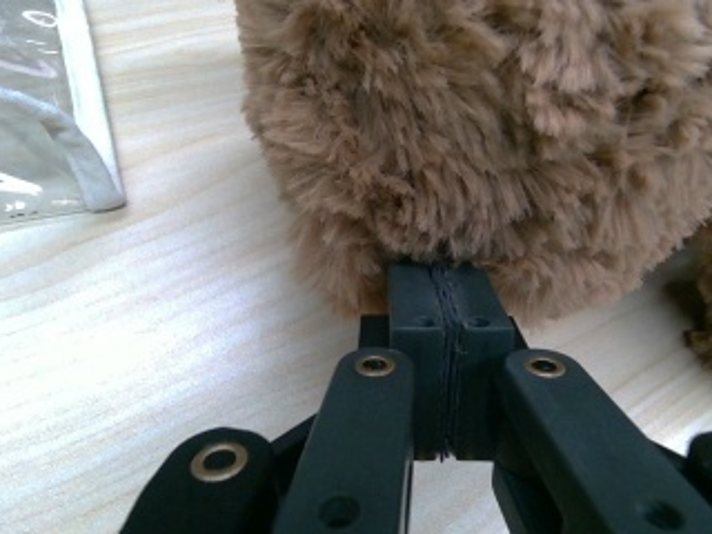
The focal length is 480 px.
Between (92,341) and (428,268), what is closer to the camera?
(428,268)

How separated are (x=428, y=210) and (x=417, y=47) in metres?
0.029

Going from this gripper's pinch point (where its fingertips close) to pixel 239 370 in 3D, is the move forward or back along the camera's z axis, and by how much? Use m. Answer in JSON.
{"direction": "forward", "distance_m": 0.028}

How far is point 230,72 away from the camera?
20.6 cm

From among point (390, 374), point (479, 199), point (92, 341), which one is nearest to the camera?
point (390, 374)

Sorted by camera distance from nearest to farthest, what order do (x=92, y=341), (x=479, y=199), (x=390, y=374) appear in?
1. (x=390, y=374)
2. (x=479, y=199)
3. (x=92, y=341)

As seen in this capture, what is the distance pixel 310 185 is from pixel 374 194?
0.013 m

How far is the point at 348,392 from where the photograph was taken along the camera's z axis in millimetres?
68

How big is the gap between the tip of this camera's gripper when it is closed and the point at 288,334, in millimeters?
53

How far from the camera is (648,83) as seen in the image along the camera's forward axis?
0.263 ft

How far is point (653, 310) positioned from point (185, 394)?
0.525 ft

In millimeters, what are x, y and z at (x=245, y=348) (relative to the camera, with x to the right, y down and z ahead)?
(-32, 24, 144)

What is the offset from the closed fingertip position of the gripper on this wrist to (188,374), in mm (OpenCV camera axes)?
(-64, 23, 26)

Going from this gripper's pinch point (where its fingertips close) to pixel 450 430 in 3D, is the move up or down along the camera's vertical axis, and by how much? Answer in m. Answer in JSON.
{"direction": "down", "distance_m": 0.021}

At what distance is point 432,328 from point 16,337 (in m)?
0.121

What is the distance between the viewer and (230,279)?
15.6cm

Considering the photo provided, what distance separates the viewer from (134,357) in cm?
13.9

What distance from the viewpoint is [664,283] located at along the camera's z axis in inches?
6.93

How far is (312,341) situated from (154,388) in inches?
1.76

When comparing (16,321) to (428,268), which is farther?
(16,321)

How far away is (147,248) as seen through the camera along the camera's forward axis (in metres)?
0.158

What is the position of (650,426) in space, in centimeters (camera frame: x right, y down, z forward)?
(9.3, 5.0, 14.6)

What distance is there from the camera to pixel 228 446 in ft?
0.202

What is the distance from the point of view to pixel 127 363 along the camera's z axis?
13.8 centimetres

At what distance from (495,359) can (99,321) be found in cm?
11.6

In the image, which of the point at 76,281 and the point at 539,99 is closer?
the point at 539,99

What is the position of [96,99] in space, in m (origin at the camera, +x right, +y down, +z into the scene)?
(-0.096, -0.063, 0.186)
